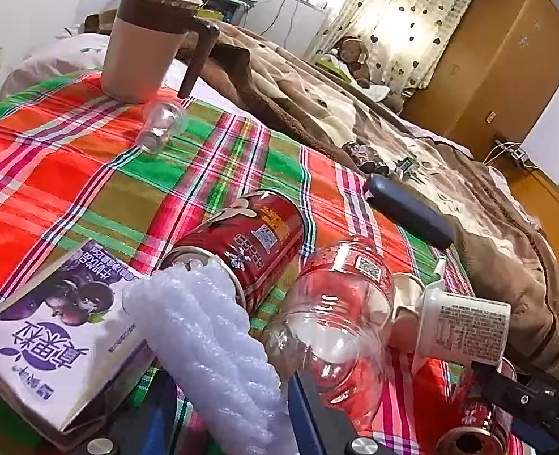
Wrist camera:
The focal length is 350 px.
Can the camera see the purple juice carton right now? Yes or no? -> Yes
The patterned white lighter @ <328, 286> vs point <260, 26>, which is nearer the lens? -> Not in frame
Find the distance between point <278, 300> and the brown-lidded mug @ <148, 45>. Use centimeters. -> 28.9 cm
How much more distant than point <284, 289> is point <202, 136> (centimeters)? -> 12.4 cm
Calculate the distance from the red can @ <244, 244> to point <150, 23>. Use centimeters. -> 27.9 cm
